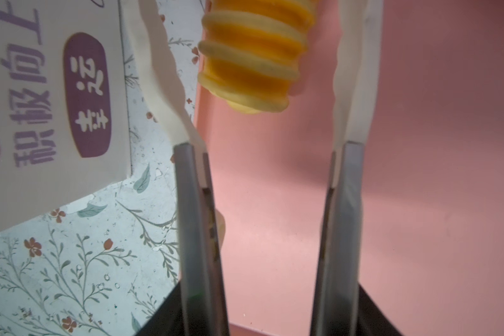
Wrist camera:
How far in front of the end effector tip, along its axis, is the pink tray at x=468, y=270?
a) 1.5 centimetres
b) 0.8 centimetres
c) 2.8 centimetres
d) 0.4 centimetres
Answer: c
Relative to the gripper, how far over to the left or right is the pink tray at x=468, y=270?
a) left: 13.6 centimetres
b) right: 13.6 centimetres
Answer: b
